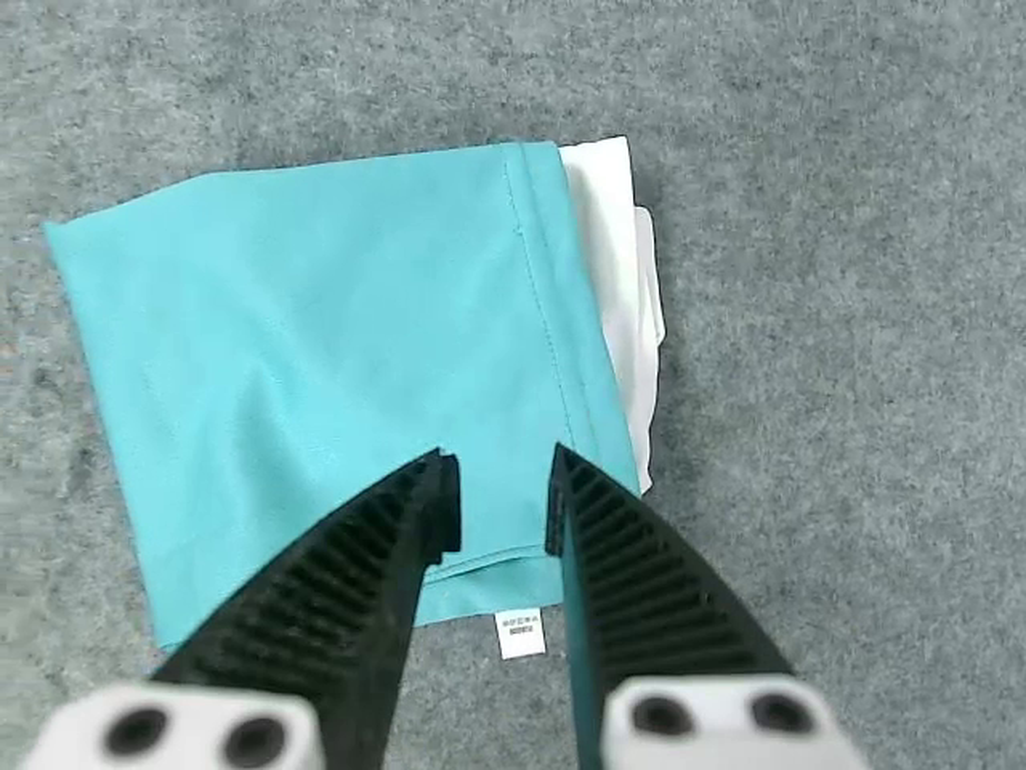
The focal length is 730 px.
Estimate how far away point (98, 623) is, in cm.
26.5
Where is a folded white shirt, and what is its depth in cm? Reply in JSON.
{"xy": [618, 241], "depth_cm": 24.9}
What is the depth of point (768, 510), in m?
0.29
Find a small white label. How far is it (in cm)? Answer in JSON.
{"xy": [517, 634], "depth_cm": 22.2}
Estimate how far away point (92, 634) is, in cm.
26.5
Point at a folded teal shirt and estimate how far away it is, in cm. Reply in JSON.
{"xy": [306, 355], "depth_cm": 22.4}
